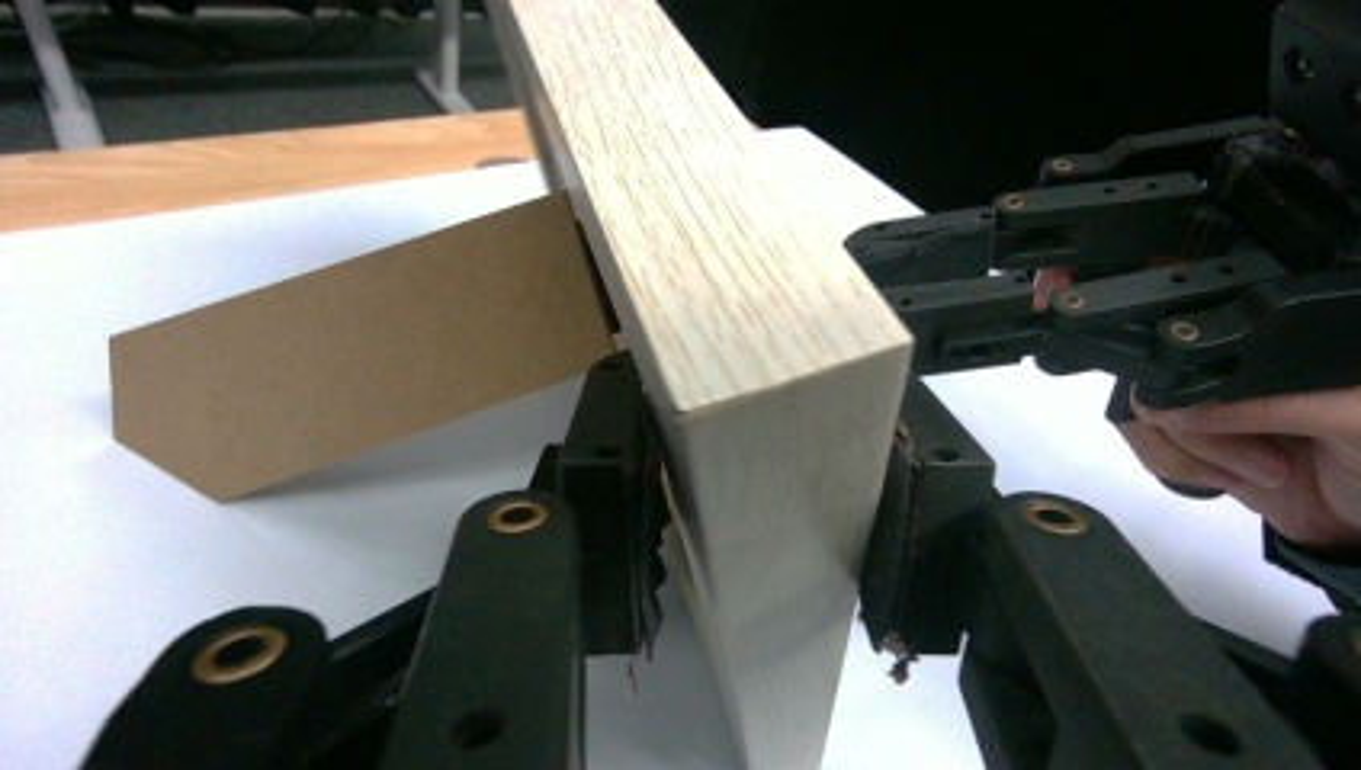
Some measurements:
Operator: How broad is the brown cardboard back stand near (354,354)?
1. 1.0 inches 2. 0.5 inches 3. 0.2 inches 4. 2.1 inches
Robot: 4
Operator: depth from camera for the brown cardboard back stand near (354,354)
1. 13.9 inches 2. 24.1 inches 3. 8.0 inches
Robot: 3
